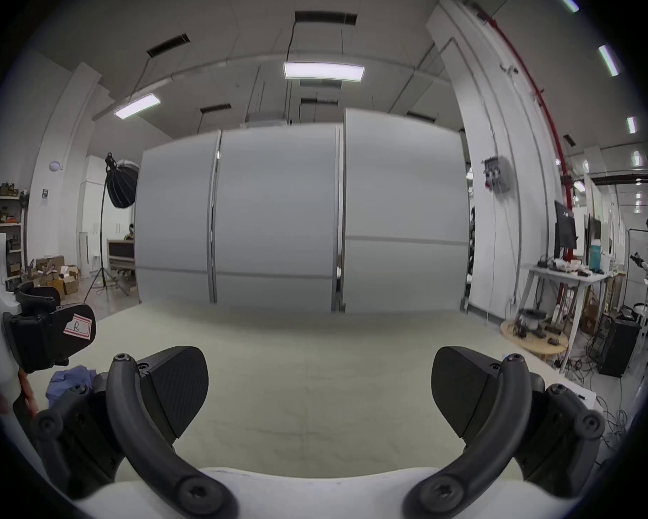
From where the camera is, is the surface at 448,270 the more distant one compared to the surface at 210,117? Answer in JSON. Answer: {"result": false}
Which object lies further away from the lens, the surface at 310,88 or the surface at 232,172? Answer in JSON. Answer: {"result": "surface at 310,88"}
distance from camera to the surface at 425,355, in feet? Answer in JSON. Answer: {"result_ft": 2.1}
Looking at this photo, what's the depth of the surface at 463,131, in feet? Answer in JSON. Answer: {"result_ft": 18.8}
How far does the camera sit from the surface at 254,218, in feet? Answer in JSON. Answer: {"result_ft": 4.7}
